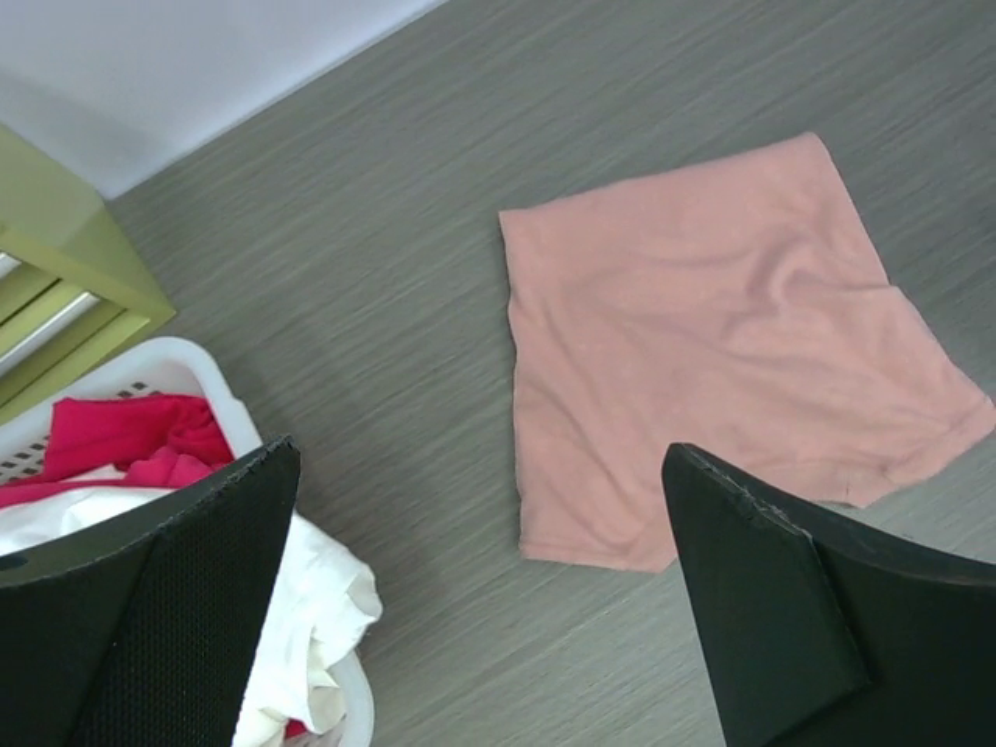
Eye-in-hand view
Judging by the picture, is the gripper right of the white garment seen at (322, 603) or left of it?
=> Right
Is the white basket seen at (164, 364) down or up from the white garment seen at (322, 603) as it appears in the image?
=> Up
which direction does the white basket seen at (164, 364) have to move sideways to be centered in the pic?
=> Right
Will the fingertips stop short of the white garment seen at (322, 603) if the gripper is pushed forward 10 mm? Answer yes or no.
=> Yes
